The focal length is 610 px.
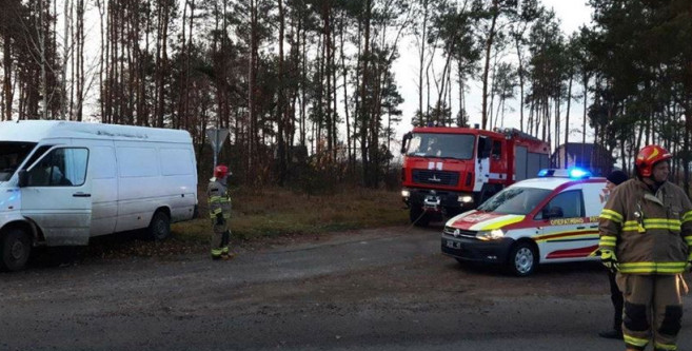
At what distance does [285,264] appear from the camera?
11.6 metres

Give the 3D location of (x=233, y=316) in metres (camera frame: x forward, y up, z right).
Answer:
(7.13, -1.63, -1.30)

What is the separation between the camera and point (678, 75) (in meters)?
22.3

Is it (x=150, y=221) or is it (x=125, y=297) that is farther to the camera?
(x=150, y=221)

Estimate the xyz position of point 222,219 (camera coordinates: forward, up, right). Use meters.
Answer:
(11.50, -0.83, -2.31)

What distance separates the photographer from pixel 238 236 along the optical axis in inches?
583

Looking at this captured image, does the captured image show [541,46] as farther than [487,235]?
Yes

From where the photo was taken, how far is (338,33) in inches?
1684

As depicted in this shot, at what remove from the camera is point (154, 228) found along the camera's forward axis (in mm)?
13002

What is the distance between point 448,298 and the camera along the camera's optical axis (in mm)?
8374

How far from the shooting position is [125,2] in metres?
31.7

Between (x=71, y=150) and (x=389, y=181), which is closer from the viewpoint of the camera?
(x=71, y=150)

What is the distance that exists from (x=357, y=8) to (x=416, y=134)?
20.4 m

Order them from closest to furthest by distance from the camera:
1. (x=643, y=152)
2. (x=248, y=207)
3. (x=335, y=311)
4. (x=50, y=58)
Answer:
(x=643, y=152) < (x=335, y=311) < (x=248, y=207) < (x=50, y=58)

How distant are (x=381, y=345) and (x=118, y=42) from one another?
107 ft

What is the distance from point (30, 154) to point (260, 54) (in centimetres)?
2780

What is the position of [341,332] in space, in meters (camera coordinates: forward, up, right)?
(6.47, -1.65, -0.04)

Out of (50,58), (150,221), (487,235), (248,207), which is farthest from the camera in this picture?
(50,58)

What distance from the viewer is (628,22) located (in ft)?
75.1

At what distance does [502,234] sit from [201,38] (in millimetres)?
31449

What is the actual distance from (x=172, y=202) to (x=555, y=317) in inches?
349

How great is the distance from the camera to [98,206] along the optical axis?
1120cm

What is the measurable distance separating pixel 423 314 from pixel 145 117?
2984 cm
